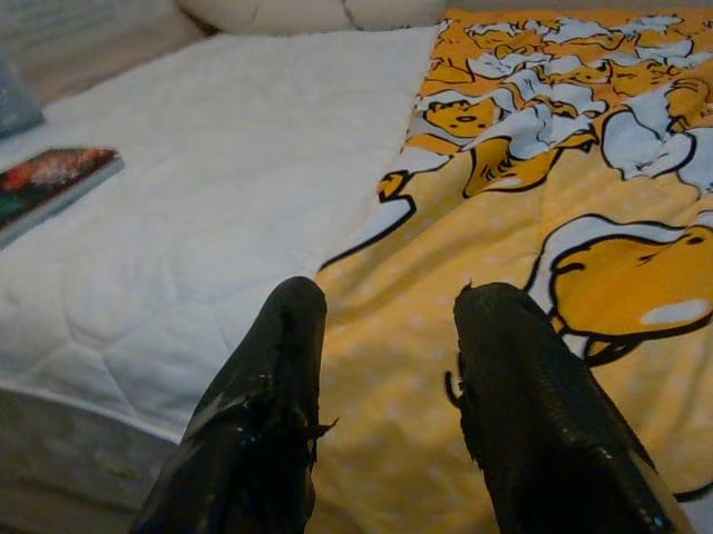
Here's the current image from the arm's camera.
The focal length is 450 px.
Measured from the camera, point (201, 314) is 15.7 inches away.
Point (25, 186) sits 22.1 inches from the camera.
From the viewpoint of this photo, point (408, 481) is 12.4 inches away.
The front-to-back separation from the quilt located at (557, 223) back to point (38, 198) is 5.5 inches.
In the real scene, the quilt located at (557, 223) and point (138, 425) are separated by 16.4 inches, point to point.
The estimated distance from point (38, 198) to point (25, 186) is 1.9 inches.
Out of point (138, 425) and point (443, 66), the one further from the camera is point (443, 66).
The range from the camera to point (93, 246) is 18.6 inches.
